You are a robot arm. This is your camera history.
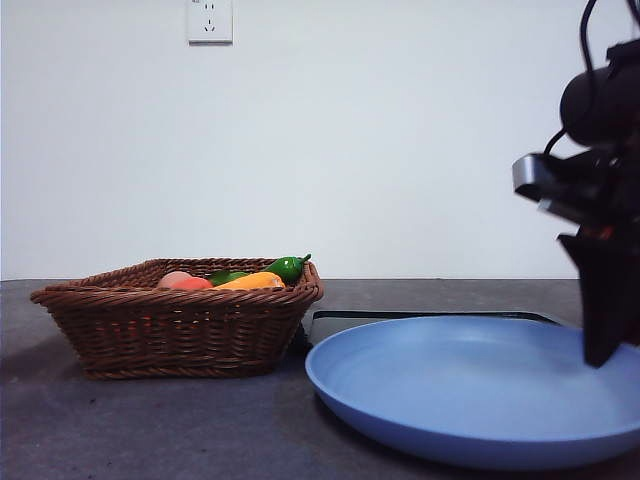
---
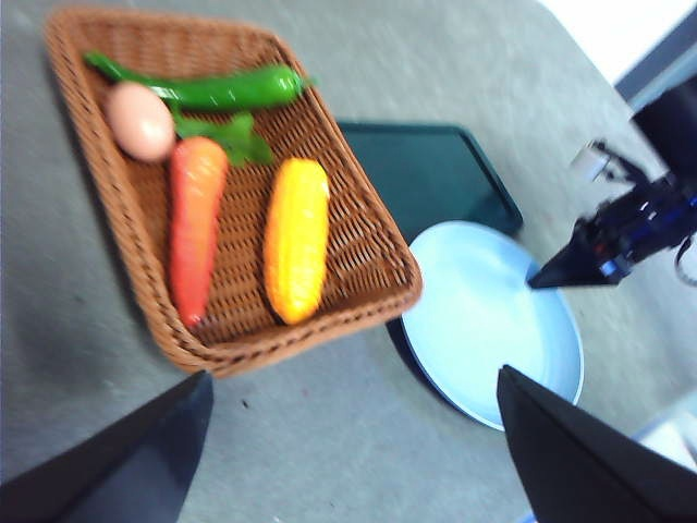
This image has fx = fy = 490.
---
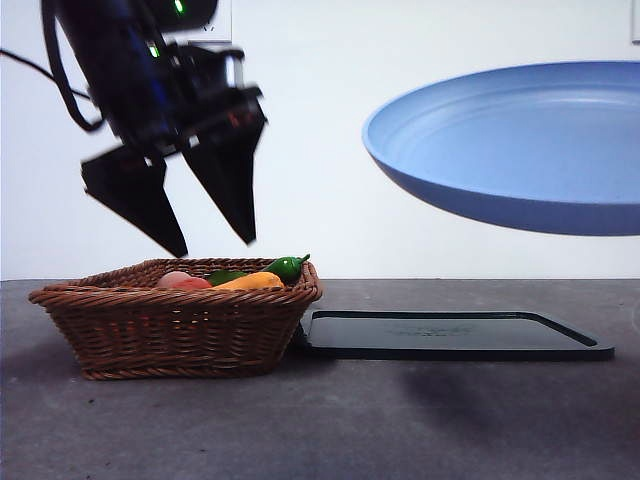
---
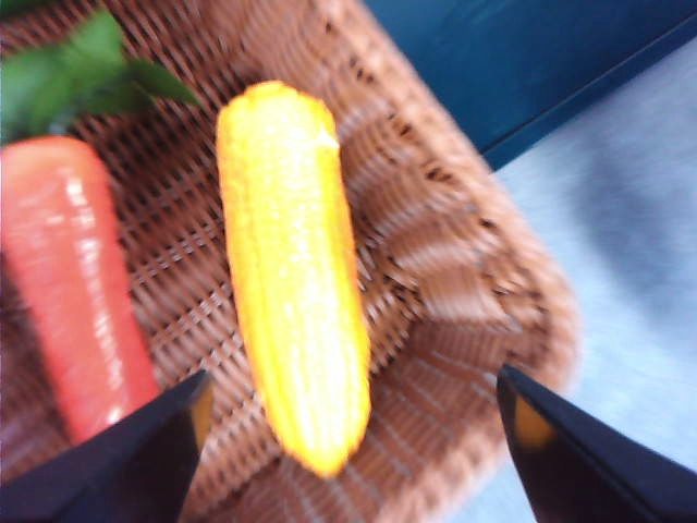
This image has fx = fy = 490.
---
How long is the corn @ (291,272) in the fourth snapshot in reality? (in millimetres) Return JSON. {"estimate_mm": 139}
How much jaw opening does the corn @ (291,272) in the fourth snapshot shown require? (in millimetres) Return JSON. {"estimate_mm": 43}
